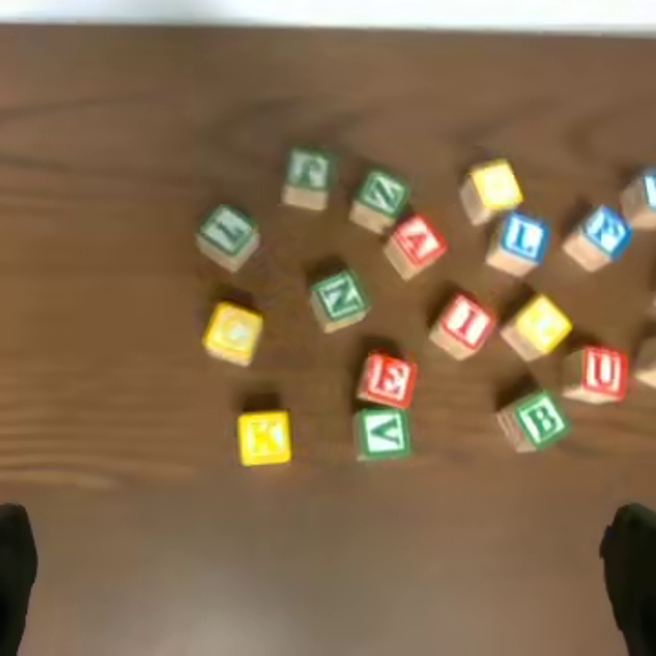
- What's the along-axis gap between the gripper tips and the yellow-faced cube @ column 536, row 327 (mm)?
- ~292 mm
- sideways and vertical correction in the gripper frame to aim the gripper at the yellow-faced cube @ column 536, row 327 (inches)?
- 6.0 in to the right; 4.1 in down
